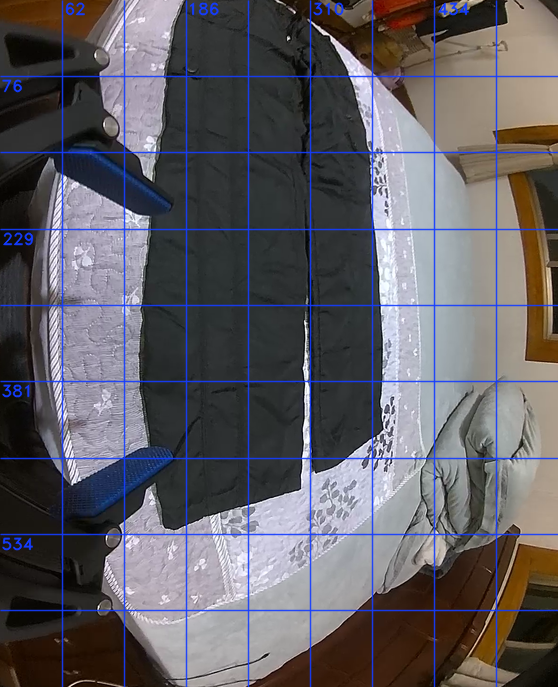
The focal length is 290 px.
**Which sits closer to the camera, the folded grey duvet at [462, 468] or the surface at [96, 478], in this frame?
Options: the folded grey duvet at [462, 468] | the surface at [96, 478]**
the surface at [96, 478]

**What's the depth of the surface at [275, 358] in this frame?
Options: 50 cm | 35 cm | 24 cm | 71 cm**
35 cm

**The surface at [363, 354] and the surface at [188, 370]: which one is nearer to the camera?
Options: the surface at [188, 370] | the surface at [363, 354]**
the surface at [188, 370]

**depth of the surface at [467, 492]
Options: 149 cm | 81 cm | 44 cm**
81 cm

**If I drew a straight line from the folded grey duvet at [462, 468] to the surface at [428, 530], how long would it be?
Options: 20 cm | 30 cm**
30 cm

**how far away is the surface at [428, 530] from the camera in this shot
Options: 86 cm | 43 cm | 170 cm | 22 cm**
86 cm

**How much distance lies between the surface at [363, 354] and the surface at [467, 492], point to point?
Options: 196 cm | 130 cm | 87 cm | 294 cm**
87 cm

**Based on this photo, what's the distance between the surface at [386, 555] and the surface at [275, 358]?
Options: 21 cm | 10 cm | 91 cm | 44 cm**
91 cm

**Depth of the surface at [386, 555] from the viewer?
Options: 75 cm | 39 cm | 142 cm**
75 cm

